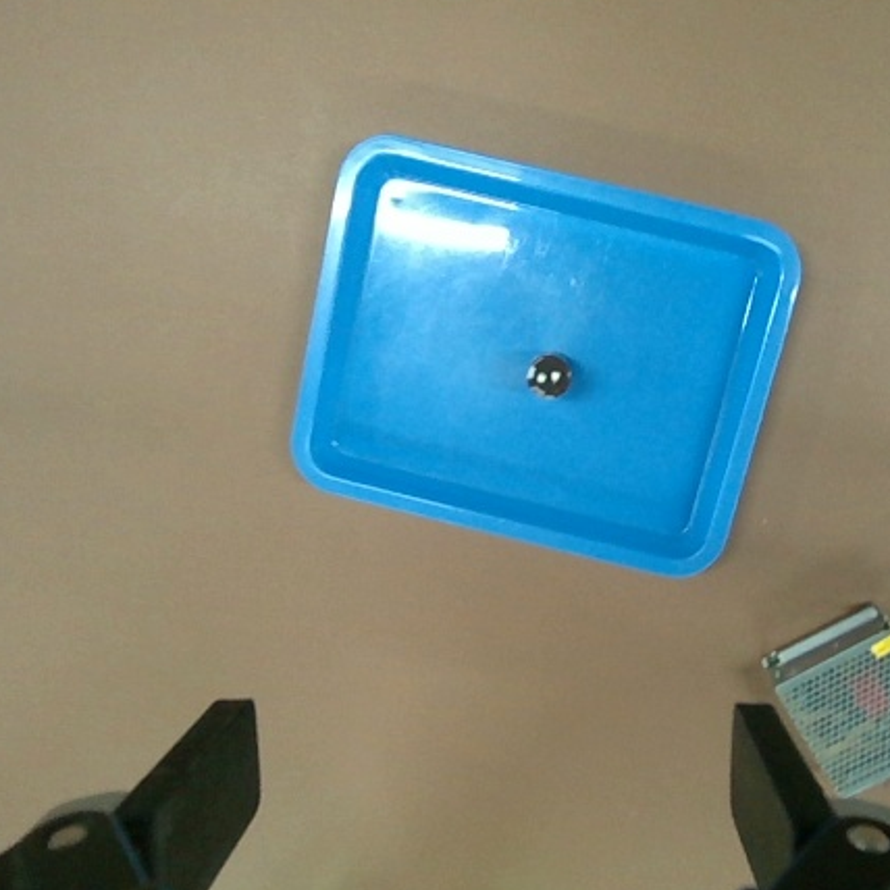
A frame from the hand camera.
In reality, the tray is 337 millimetres wide.
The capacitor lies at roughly 567 millimetres from the camera.
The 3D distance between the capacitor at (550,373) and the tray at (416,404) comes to 119 millimetres.
